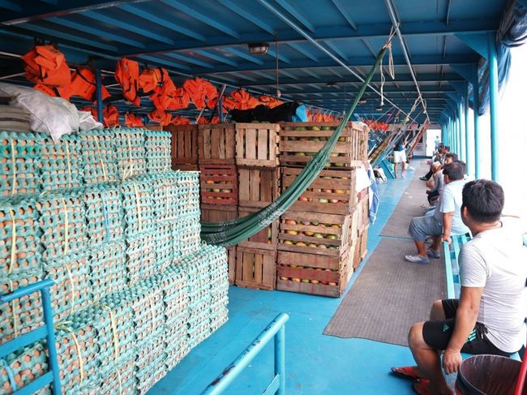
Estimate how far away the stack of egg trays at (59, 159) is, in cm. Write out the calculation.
Edges: (64, 135), (64, 189)
Physical size ≈ 36.3 cm
Size in the image = 189 − 135 = 54 px
Focal length ≈ 390 px
Distance = focal length × physical size / size in the image = 390 × 36.3 / 54 = 262.2 cm
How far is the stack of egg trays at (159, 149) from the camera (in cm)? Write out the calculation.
Edges: (157, 130), (157, 172)
Physical size ≈ 38.2 cm
Size in the image = 172 − 130 = 42 px
Distance = focal length × physical size / size in the image = 390 × 38.2 / 42 = 354.7 cm
